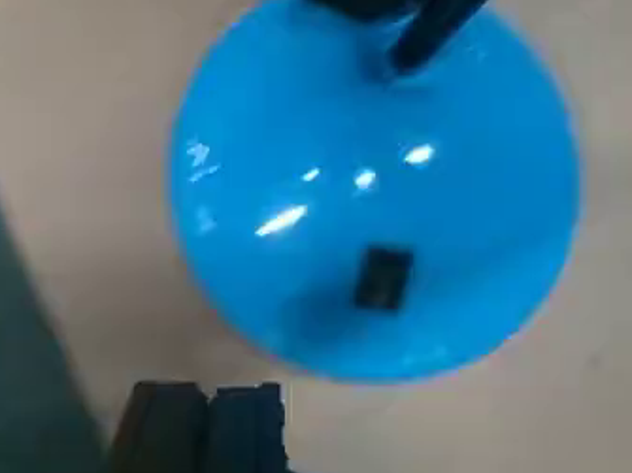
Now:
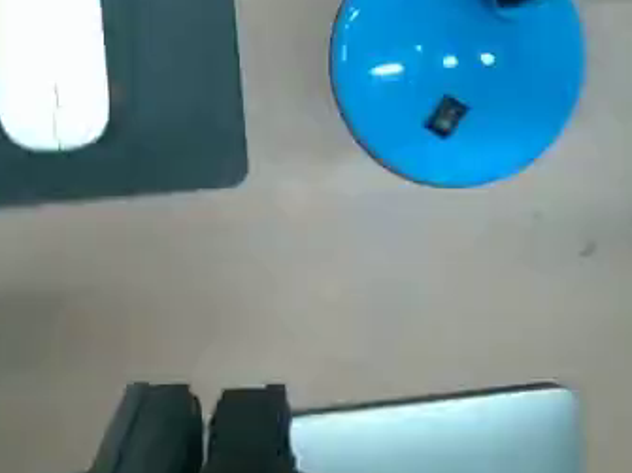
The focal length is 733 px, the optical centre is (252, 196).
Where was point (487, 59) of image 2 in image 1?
[416, 156]
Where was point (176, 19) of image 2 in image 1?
out of view
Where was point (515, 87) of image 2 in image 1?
[477, 181]
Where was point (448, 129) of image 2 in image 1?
[391, 300]
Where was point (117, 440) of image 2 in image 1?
on the gripper
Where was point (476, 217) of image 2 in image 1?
[501, 400]
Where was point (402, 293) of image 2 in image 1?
out of view
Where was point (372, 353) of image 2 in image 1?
out of view
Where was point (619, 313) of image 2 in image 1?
out of view
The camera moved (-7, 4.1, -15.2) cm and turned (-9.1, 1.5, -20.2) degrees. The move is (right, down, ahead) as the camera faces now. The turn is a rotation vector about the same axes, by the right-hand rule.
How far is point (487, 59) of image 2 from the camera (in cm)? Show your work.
In image 1: (416, 156)
Lens distortion: small
Corrected for the turn = (416, 156) rotated by (9.1, -1.5, 20.2) degrees = (423, 97)
Disparity in x = 423 - 487 = -64 px
Pixels from centre = 423 - 252 = 171 px
Depth = (focal length · move right - pixels from centre · move ahead) / disparity = (733 · (-7) - 171 · (-15.2)) / (-64) = (-5131 - (-2599.2)) / (-64) = -2531.8 / (-64) = 39.6 cm
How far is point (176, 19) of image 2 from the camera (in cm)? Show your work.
In image 1: out of view, so can't triangulate
Estimated depth ≈ 38.3 cm
